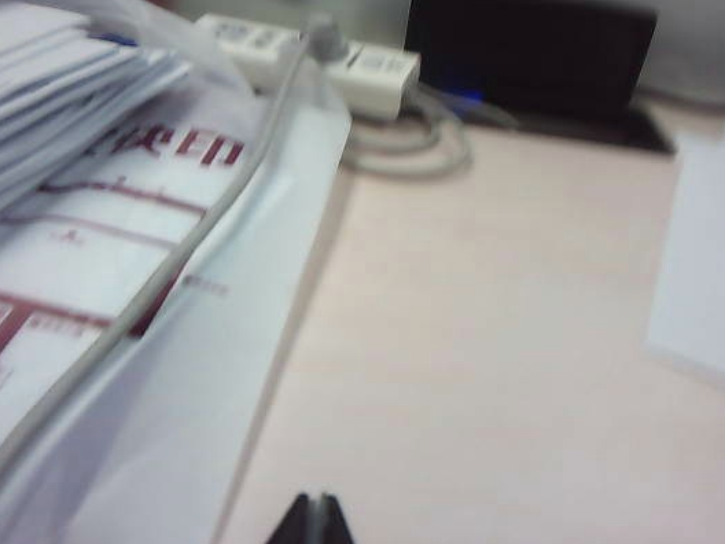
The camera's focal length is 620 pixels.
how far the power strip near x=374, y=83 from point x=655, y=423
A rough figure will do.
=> It comes to 31cm.
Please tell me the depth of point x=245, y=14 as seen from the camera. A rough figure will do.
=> Roughly 63cm.
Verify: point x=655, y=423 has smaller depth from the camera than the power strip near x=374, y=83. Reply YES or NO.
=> YES
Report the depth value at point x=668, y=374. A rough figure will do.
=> Looks like 32cm.
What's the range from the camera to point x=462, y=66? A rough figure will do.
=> Approximately 60cm.
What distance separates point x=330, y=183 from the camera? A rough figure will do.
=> Estimated at 38cm.
